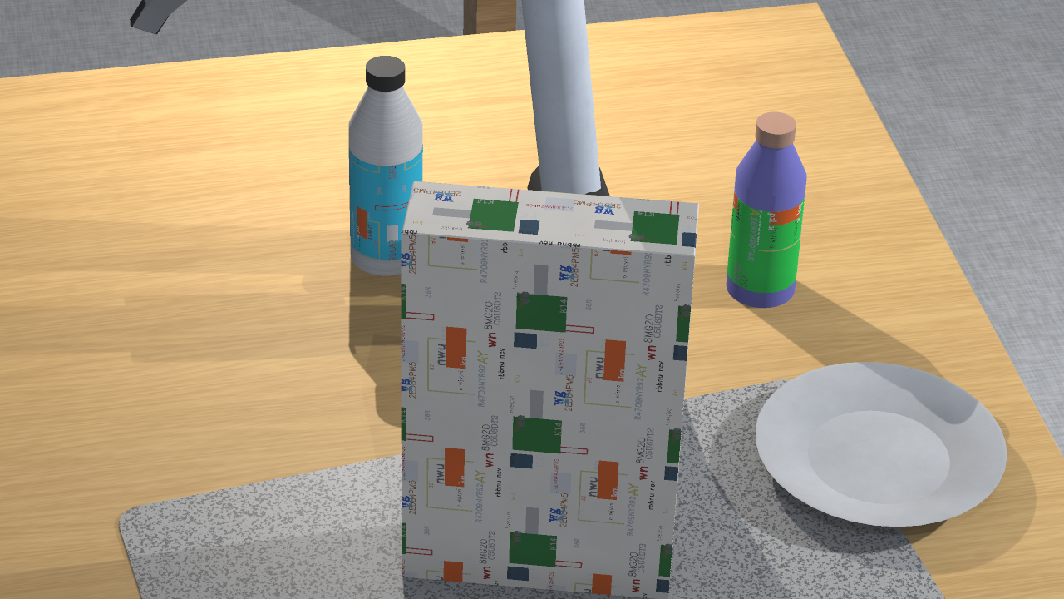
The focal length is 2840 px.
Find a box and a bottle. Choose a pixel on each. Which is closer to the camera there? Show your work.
Box: at (544, 387), depth ≈ 185.2 cm
Bottle: at (382, 166), depth ≈ 217.6 cm
Depths: 185.2 < 217.6
Closer: box
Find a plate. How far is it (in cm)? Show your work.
Pixel: (881, 444)
Opposite edges: (757, 423), (1005, 465)
Size in the image = √((1005 − 757)² + (465 − 423)²) = 252 px
Physical size ≈ 18.2 cm
Depth = focal length × physical size / size in the image = 2840 × 18.2 / 252 = 205.1 cm
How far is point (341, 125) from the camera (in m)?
2.403
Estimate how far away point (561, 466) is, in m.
1.892
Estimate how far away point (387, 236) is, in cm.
221.7
